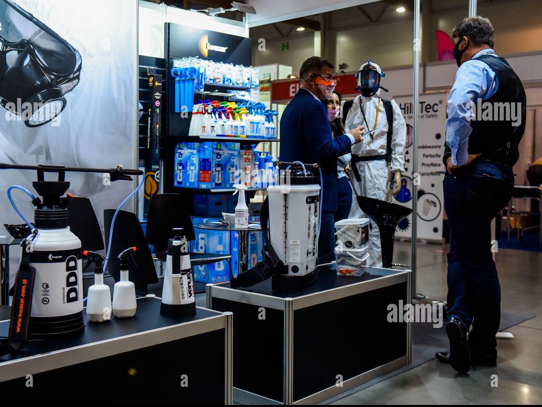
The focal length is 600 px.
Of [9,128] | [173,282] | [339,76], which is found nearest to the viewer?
[173,282]

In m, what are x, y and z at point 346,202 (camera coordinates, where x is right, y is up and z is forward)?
(0.52, 0.01, 4.11)

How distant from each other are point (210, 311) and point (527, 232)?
30.9ft

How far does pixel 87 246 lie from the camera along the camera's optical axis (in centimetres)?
378

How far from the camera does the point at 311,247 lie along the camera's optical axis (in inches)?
108

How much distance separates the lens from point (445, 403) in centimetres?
275

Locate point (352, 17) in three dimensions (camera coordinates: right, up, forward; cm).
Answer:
(223, 511, 1655)

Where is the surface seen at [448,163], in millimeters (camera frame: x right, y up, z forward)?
(945, 212, 3199)

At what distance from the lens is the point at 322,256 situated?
3.39 metres

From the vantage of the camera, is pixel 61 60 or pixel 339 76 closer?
pixel 61 60

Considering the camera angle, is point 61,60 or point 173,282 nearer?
point 173,282

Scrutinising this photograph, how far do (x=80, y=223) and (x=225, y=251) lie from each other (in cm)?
172

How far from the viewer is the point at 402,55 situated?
1530cm

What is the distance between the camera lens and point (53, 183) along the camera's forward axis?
1658 mm

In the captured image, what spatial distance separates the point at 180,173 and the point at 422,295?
237 cm

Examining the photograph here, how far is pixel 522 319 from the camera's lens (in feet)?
14.4

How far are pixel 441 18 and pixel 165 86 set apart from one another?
36.2 feet

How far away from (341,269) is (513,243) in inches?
262

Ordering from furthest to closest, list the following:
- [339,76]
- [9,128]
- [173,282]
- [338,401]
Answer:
[339,76] → [9,128] → [338,401] → [173,282]

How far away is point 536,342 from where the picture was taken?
3.80m

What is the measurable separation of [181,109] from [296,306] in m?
3.33

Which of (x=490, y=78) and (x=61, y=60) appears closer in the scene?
(x=490, y=78)

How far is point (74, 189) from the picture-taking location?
15.1 feet
